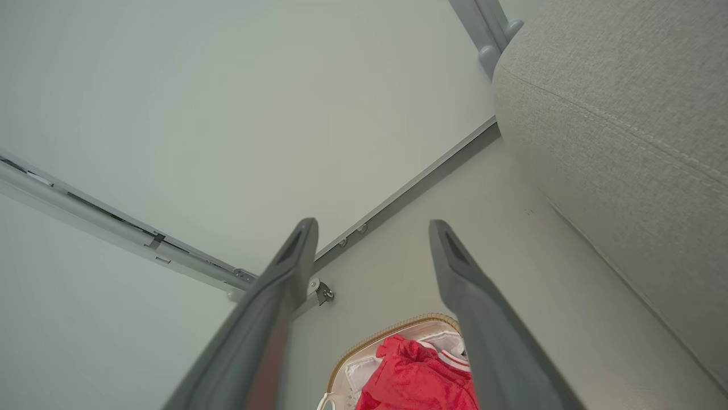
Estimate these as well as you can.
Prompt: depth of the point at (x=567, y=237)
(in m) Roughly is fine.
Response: 0.50 m or so.

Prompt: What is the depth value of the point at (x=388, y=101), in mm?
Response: It's 663 mm away.

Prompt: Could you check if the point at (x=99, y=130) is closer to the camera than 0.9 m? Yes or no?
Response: yes

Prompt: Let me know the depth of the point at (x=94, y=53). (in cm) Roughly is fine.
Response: Estimated at 53 cm.

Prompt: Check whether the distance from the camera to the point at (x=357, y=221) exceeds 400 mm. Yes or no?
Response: yes

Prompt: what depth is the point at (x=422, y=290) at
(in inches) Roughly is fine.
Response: About 26 in from the camera.

